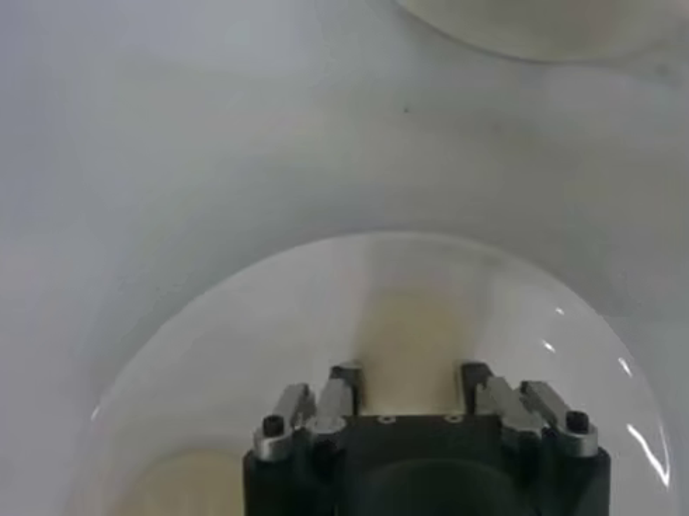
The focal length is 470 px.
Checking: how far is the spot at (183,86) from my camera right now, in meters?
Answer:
About 0.239 m
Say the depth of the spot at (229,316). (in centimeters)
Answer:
About 22.4 cm
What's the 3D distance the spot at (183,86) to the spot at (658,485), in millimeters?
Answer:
About 329 mm
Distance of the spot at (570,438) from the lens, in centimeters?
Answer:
About 13.6 cm
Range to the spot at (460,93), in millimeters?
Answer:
About 246 mm
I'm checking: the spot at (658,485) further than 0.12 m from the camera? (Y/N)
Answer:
Y
